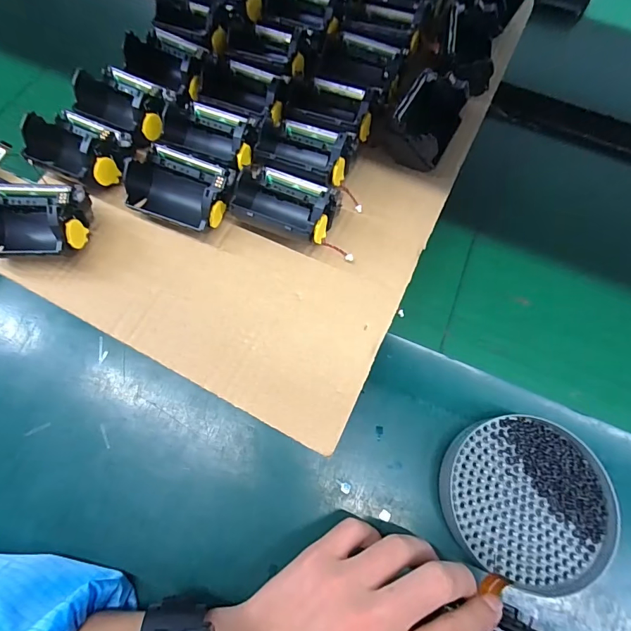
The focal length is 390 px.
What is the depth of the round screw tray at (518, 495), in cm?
28.3
